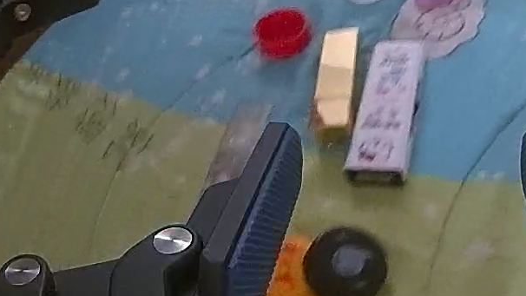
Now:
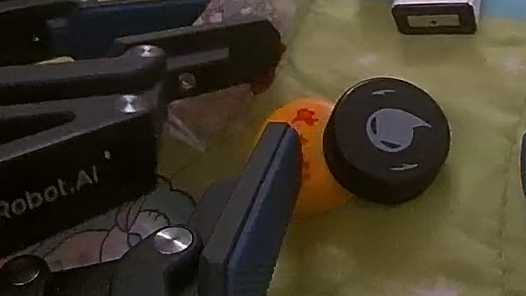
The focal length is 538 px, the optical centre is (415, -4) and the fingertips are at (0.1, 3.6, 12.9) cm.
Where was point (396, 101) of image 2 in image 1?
[350, 242]
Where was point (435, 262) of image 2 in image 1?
out of view
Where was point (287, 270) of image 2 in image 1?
out of view
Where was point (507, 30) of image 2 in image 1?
[427, 185]
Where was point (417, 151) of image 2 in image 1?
[365, 274]
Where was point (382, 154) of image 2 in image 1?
[342, 276]
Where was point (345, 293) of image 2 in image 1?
out of view
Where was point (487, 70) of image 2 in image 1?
[413, 215]
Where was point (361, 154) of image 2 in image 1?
[328, 275]
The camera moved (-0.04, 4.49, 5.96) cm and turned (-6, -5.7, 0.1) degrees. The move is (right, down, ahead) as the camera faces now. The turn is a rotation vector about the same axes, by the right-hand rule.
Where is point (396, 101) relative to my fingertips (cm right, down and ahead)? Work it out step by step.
Match in image 1: (350, 242)
Lens distortion: too large to triangulate
Estimated depth ≈ 12.7 cm
Right of the camera = (x - centre x) * depth / focal length = (396 - 415) * 12.7 / 538 = -0.4 cm
Down from the camera = (y - centre y) * depth / focal length = (101 - (-4)) * 12.7 / 538 = 2.5 cm
From the fingertips = (right, down, depth) - fingertips = (-0.4, 2.5, 12.7) - (0.1, 3.6, 12.9) = (-0.5, -1.1, -0.2) cm
Between the fingers? maybe
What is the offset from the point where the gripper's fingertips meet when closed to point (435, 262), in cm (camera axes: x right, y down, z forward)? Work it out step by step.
Match in image 1: out of view, so can't triangulate
Estimated depth ≈ 11.3 cm
Right of the camera ≈ 0.5 cm
Down from the camera ≈ 6.1 cm
From the fingertips = (right, down, depth) - fingertips = (0.5, 6.1, 11.3) - (0.1, 3.6, 12.9) = (0.4, 2.5, -1.6) cm
Between the fingers? no
